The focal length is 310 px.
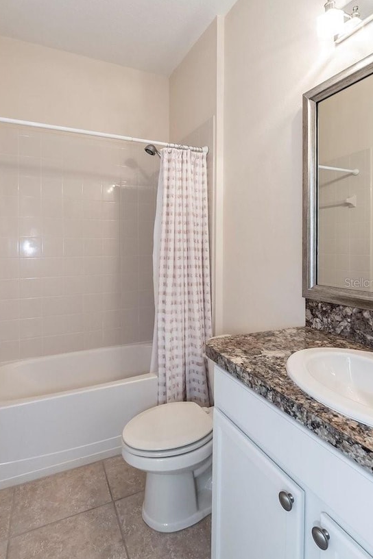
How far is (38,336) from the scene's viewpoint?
2269mm

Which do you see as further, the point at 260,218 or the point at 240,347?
the point at 260,218

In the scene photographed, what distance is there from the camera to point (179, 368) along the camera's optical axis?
1907 millimetres

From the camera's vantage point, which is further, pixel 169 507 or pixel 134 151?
pixel 134 151

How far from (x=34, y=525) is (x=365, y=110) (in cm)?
216

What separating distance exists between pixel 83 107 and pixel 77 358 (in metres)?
1.95

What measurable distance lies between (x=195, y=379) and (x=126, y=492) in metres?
0.71

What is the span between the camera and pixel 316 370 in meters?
0.86

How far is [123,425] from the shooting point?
6.13 ft

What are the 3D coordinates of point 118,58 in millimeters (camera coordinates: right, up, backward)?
(-525, 1693, -2340)

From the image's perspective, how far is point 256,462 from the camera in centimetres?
80

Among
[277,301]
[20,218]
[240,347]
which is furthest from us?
[20,218]

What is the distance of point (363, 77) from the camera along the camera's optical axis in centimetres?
106

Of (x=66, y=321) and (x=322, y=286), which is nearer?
(x=322, y=286)

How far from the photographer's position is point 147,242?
2642 millimetres

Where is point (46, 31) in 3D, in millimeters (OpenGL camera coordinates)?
(-937, 1657, -2023)

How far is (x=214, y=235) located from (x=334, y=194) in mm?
843

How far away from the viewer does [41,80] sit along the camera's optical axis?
7.24 ft

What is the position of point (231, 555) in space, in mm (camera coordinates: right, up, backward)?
(137, -851, -936)

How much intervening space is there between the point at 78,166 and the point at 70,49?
0.82 meters

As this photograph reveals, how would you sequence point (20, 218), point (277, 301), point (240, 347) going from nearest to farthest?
point (240, 347)
point (277, 301)
point (20, 218)

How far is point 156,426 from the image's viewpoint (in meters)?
1.39

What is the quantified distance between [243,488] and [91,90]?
2.70m
